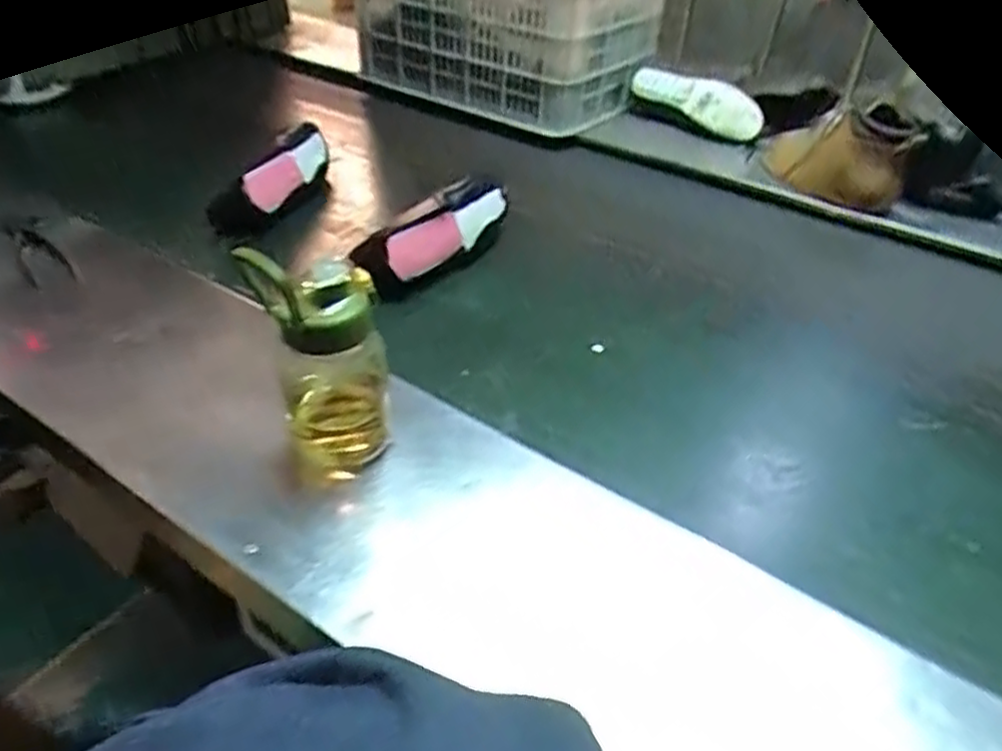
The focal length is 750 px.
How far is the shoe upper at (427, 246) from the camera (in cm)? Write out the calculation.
Edges: (370, 278), (508, 196)
True span ~ 20.2 cm
Span in pixels = sqrt((508 - 370)**2 + (278 - 196)**2) = 161 px
Distance = focal length * true span / span in pixels = 750 * 20.2 / 161 = 94.1 cm
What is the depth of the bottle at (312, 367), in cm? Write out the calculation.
Edges: (254, 249), (330, 480)
True span ~ 19.7 cm
Span in pixels = sqrt((330 - 254)**2 + (480 - 249)**2) = 243 px
Distance = focal length * true span / span in pixels = 750 * 19.7 / 243 = 60.8 cm
